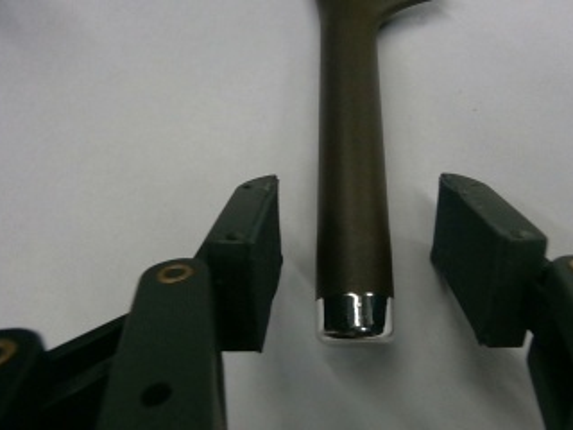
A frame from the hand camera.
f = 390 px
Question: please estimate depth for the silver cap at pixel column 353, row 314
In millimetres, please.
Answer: 86 mm

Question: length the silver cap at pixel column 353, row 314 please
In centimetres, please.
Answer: 1.6 cm

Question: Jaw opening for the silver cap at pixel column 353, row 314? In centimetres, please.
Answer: 1.0 cm

